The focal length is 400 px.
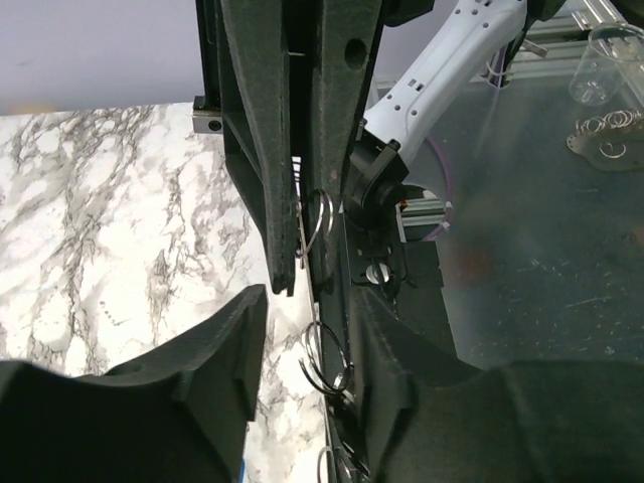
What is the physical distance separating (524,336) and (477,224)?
0.157 metres

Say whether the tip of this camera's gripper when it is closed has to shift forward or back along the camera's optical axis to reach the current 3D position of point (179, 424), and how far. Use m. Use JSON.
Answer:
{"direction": "back", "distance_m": 0.091}

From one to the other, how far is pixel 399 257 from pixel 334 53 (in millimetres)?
395

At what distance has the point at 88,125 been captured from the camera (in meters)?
0.662

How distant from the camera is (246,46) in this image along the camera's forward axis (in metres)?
0.123

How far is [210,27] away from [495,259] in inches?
17.96

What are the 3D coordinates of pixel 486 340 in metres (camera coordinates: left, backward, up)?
(-0.187, -0.455, -0.109)

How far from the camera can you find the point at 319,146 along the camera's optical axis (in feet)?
0.437

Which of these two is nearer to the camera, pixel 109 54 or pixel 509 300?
pixel 509 300

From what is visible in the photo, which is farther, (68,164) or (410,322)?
(68,164)

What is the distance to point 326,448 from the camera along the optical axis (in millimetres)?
395

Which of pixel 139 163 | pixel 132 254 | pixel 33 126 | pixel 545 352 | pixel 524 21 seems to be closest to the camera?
pixel 524 21

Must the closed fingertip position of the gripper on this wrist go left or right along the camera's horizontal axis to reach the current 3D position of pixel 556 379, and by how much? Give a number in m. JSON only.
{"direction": "right", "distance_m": 0.027}

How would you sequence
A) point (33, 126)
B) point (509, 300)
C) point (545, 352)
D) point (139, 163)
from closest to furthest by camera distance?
point (545, 352) → point (509, 300) → point (139, 163) → point (33, 126)

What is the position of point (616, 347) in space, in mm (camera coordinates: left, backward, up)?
(-332, -445, -116)

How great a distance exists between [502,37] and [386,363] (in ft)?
1.427

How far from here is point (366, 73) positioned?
0.139m

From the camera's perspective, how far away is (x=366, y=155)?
0.418m

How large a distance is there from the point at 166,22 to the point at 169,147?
0.187 metres

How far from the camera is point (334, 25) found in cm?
12.6

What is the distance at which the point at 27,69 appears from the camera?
64.5 centimetres

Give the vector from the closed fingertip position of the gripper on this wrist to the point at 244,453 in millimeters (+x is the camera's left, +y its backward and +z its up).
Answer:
(13, 52, -33)

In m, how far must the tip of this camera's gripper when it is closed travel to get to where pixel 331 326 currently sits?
0.335

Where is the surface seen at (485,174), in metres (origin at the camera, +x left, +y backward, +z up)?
(-0.235, -0.576, 0.105)

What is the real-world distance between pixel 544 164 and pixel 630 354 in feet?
0.928

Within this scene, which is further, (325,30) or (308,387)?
(308,387)

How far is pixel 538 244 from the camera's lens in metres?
0.516
